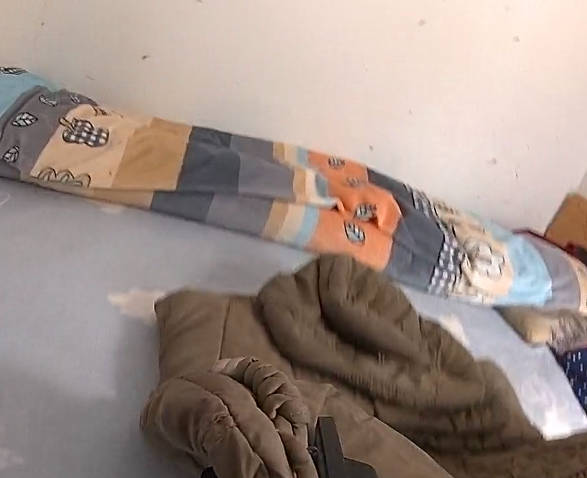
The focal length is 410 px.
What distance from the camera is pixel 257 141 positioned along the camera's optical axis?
3.537 feet

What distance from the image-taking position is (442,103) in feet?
3.839

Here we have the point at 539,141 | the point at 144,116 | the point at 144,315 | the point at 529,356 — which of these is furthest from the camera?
the point at 539,141

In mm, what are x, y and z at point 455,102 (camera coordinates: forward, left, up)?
(1171, -497, 449)

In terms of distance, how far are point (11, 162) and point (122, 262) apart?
321 mm

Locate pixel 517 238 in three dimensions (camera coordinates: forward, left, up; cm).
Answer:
(95.6, -58.2, 2.6)

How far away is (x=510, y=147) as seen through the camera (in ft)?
4.109

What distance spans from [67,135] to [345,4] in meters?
0.809

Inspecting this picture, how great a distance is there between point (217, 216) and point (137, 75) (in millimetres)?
589

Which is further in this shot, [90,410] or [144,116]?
[144,116]

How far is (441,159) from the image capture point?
124.8cm

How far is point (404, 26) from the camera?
3.478 ft

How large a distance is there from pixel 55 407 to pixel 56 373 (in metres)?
0.044

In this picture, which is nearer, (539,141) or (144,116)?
(144,116)

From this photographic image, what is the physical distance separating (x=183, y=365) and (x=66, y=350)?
0.143 meters

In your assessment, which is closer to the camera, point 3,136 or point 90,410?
point 90,410

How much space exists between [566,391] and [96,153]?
41.81 inches

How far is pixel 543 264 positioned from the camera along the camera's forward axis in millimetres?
878

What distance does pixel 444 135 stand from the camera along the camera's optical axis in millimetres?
1213

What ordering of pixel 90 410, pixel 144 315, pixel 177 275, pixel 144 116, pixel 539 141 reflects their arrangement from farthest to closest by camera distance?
pixel 539 141 > pixel 144 116 > pixel 177 275 > pixel 144 315 > pixel 90 410

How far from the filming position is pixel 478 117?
119.8 cm

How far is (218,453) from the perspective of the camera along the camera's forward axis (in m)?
0.088

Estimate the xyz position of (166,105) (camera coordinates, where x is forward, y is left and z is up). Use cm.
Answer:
(107.6, 34.8, 38.8)
